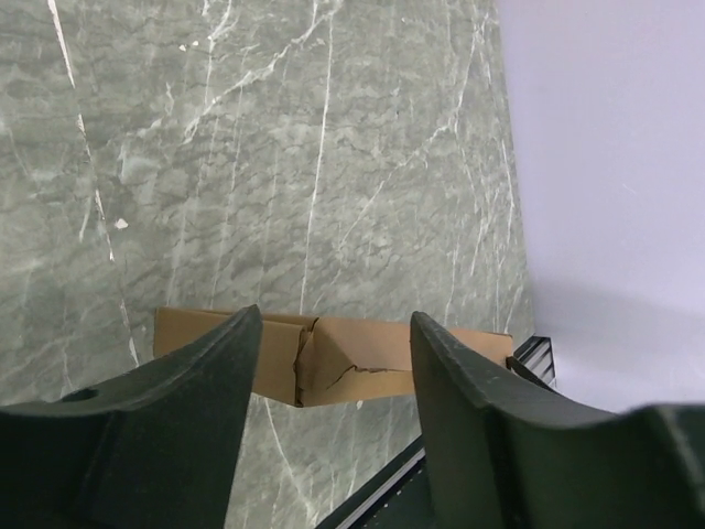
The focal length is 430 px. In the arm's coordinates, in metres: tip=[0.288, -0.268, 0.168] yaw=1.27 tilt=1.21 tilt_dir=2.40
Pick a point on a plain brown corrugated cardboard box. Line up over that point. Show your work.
Plain brown corrugated cardboard box: at (316, 360)
Spot straight below the gripper: (271, 318)
Offset right in the image ~ 0.009 m
Offset up in the image ~ -0.016 m
Image right, in the arm's axes = (cos(yaw), sin(yaw)) = (cos(1.27), sin(1.27)) = (0.296, 0.955)
Image up, in the arm's axes = (-sin(yaw), cos(yaw)) = (-0.955, 0.296)
Move = offset right * image right + offset up * image up = 0.009 * (0.296, 0.955) + (-0.016) * (-0.955, 0.296) = (0.018, 0.004) m
Target = tip + move = (0.288, -0.268) + (0.018, 0.004) = (0.306, -0.264) m
Length of the move = sqrt(0.018**2 + 0.004**2) = 0.018 m
Already lined up (within 0.02 m)? 0.018 < 0.02, so yes
